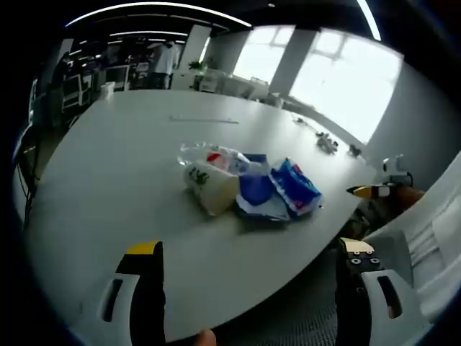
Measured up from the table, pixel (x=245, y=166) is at 1.6 in.
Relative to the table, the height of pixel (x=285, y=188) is 1.0 in.
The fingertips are 4.0 in off the table.
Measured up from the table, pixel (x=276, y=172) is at 1.2 in.
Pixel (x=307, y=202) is 1.4 in above the table.
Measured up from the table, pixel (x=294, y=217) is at 0.0 in.
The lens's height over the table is 8.4 in.
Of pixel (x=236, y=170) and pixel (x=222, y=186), pixel (x=236, y=170) is lower.
